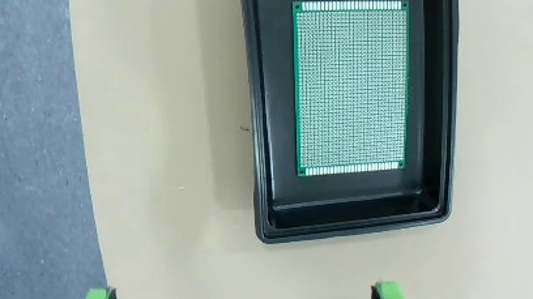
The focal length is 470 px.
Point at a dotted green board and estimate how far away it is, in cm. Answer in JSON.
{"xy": [350, 43], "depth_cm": 30.3}
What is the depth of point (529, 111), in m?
0.324
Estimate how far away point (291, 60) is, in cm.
30.4
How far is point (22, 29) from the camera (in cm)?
112.2
